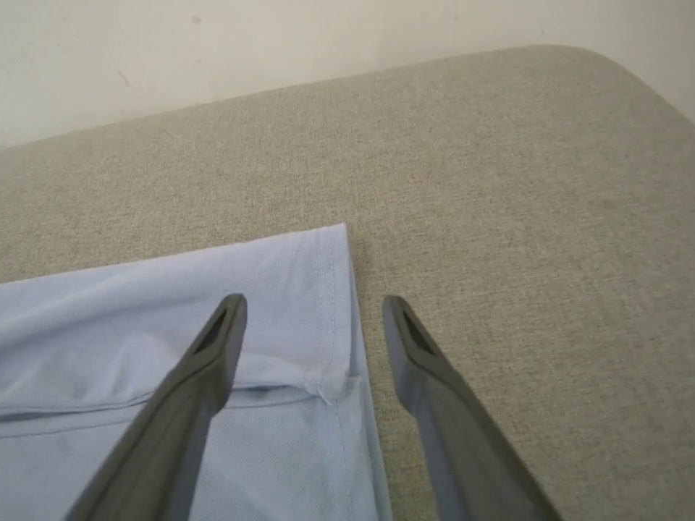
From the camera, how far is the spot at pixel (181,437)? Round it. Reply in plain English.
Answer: Depth: 6cm.
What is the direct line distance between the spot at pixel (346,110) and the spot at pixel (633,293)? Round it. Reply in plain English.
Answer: Straight line: 25cm.
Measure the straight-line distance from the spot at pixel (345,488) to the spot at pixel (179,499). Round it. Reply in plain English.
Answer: They're about 11cm apart.
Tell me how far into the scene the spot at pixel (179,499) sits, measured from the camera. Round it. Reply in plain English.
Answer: That's 6cm.
